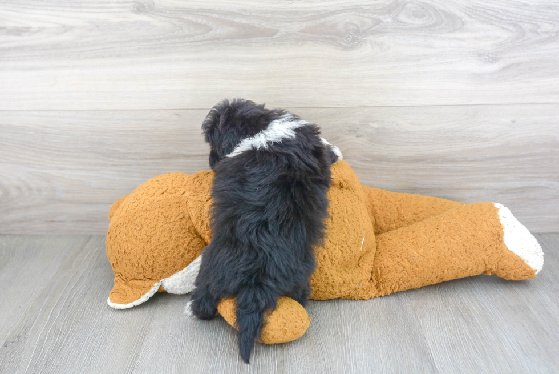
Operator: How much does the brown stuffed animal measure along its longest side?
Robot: 0.600 m
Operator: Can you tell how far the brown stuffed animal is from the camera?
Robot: 0.751 m
